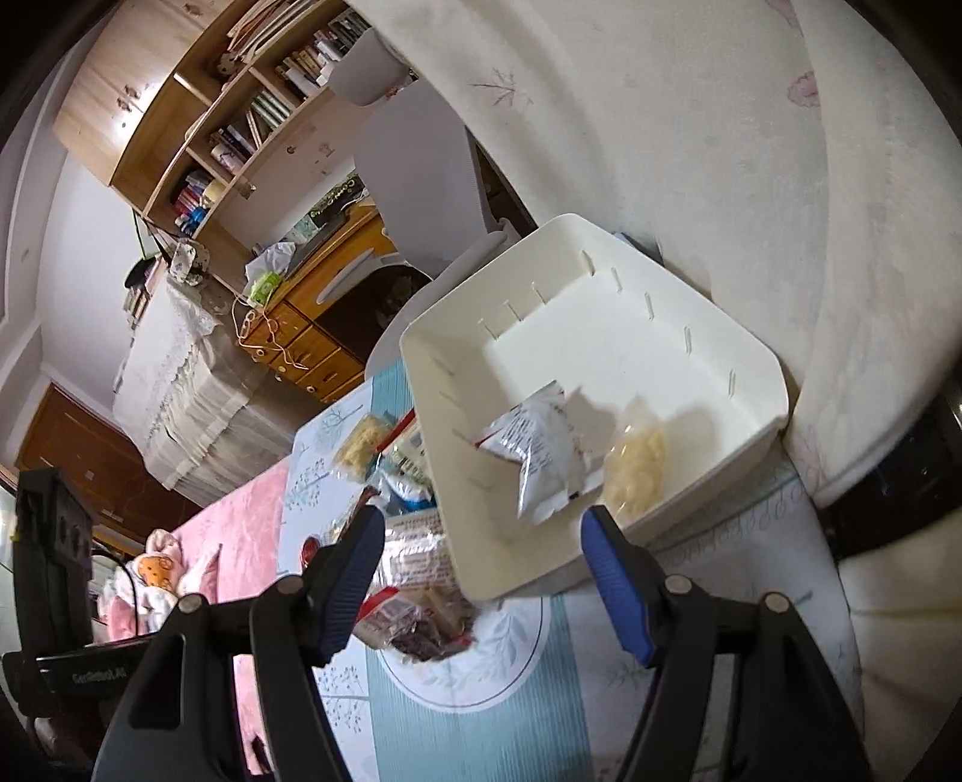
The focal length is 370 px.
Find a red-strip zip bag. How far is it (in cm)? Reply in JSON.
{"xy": [415, 625], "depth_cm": 27.3}
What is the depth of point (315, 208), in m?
1.310
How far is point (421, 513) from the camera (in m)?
0.311
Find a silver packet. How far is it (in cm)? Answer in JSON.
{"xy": [535, 457], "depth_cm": 27.9}
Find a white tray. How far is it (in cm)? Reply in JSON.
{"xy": [601, 337], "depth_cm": 36.5}
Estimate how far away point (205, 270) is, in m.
1.163
